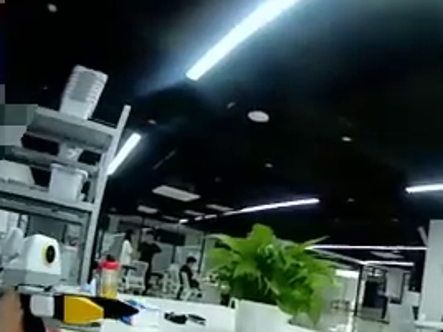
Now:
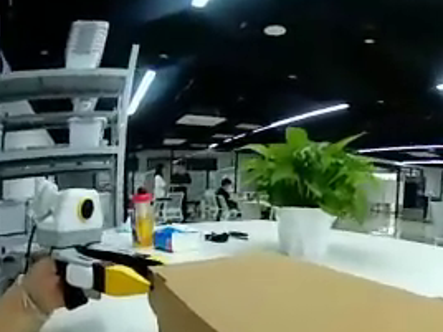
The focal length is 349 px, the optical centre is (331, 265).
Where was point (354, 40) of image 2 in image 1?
[332, 136]
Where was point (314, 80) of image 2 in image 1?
[290, 170]
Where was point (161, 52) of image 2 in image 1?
[149, 117]
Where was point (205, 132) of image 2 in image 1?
[178, 206]
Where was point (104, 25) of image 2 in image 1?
[103, 78]
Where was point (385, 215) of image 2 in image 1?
[344, 312]
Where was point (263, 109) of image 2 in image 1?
[236, 193]
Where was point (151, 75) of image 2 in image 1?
[136, 138]
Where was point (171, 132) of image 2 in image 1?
[145, 200]
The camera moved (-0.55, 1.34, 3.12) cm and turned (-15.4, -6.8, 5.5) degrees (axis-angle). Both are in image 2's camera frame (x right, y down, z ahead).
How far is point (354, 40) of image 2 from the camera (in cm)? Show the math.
Same point in image 1: (332, 136)
Lens distortion: too large to triangulate
Depth by eye ≈ 306.6 cm
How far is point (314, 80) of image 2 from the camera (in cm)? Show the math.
Same point in image 1: (290, 170)
Lens distortion: too large to triangulate
Depth by eye ≈ 415.7 cm
